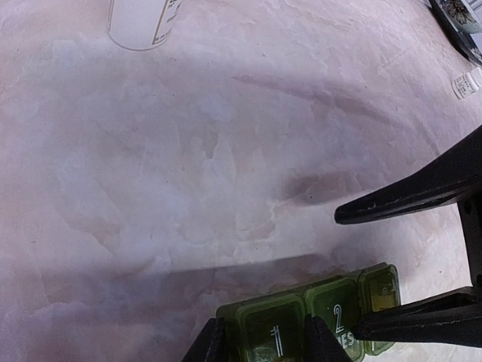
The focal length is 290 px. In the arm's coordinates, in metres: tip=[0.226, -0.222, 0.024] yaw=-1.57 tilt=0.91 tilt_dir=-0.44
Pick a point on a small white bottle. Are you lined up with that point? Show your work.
Small white bottle: pixel (142, 14)
Spot straight below the gripper: (264, 329)
Offset right in the picture: about -0.061 m
Offset up in the picture: about 0.121 m
Picture right, in the arm's axes = (cos(yaw), sin(yaw)) = (cos(-1.57), sin(-1.57)) = (0.001, -1.000)
Picture up, in the arm's axes = (-sin(yaw), cos(yaw)) = (1.000, 0.001)
Move = offset right * picture right + offset up * picture up = -0.061 * (0.001, -1.000) + 0.121 * (1.000, 0.001) = (0.121, 0.061) m
Goal = tip + move = (0.226, -0.222) + (0.121, 0.061) = (0.347, -0.161) m
Distance to move = sqrt(0.121^2 + 0.061^2) = 0.136 m
Lined up (within 0.02 m)? 0.136 >= 0.02, so no
